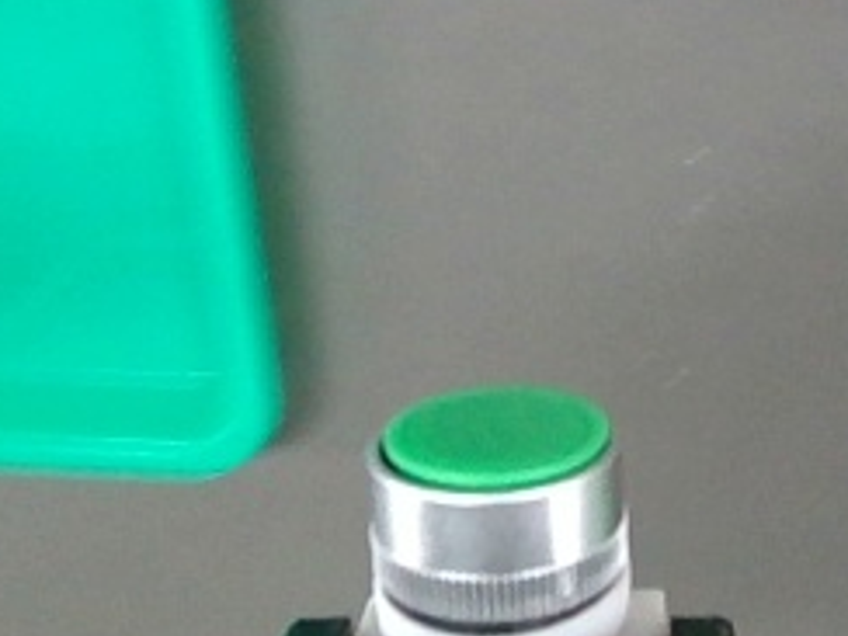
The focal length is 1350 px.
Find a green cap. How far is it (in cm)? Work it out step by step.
Location: (491, 439)
Endpoints: (384, 439), (609, 439)
Size in pixels = 609 − 384 = 225 px
Physical size ≈ 2.5 cm
Distance = focal length × physical size ÷ size in pixels = 1350 × 2.5 ÷ 225 = 15.0 cm
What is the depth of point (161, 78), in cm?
45.3
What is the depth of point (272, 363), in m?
0.474
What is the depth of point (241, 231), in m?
0.445
